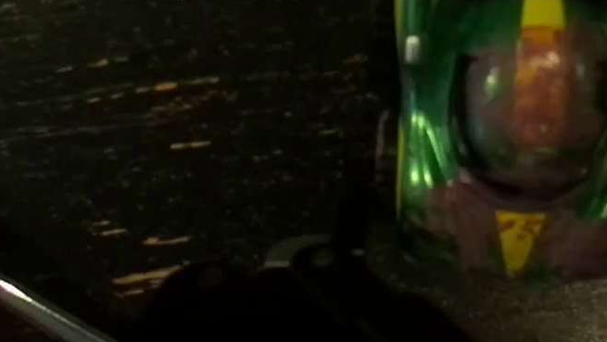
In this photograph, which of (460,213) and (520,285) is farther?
(520,285)

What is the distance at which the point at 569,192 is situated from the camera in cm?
12.4

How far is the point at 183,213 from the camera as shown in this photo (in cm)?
18.4

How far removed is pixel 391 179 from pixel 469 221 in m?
0.04

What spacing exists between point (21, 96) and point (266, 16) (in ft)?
0.23

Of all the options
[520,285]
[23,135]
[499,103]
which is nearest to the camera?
[499,103]

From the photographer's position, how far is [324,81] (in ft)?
0.55

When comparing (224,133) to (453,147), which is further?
(224,133)

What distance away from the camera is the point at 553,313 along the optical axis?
0.17 metres

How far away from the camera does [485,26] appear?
0.12 meters

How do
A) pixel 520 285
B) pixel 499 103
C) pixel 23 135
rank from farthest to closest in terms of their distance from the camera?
pixel 23 135
pixel 520 285
pixel 499 103

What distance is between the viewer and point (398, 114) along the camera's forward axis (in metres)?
0.17

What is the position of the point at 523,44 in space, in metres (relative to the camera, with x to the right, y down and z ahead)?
(0.039, -0.023, 0.116)

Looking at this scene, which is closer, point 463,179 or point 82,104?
point 463,179

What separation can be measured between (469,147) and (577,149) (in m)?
0.02

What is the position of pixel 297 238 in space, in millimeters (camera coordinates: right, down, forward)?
(-1, 17, 178)

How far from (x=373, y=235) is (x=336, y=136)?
0.03 metres

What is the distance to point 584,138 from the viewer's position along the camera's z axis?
12.0 cm

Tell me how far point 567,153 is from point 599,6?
0.03 m

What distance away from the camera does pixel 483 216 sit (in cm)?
13.0

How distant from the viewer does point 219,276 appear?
4.61 inches

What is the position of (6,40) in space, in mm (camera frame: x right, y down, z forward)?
(-75, -34, 184)

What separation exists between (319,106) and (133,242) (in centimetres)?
6.3
